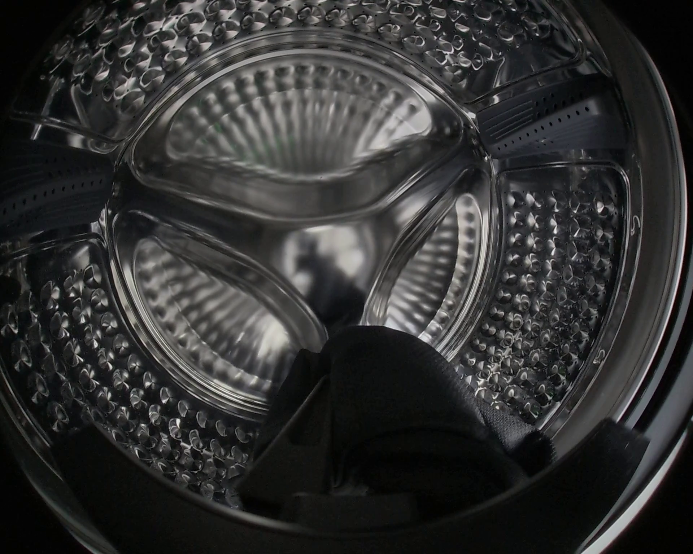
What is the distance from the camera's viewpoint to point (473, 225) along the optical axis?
0.757 feet

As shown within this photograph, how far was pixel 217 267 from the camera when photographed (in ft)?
0.485

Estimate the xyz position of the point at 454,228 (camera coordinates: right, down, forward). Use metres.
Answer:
(0.144, -0.064, 0.225)

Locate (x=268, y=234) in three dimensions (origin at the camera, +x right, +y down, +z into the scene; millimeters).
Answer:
(-65, -35, 148)

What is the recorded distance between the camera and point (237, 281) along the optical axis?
0.484ft

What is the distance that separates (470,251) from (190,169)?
0.350 meters

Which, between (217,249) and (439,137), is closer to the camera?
(217,249)

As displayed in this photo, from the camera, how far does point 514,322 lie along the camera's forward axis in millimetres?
198

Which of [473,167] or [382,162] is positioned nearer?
[382,162]

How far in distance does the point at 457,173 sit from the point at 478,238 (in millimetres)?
100

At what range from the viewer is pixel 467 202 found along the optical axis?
0.216 m

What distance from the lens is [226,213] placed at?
139 millimetres

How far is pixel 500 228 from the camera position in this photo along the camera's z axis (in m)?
0.225

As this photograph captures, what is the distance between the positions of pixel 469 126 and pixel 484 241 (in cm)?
15.9

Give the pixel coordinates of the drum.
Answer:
(303, 138)

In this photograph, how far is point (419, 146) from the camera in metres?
0.176

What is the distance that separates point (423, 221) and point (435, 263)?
0.067 m

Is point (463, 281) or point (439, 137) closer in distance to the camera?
point (439, 137)
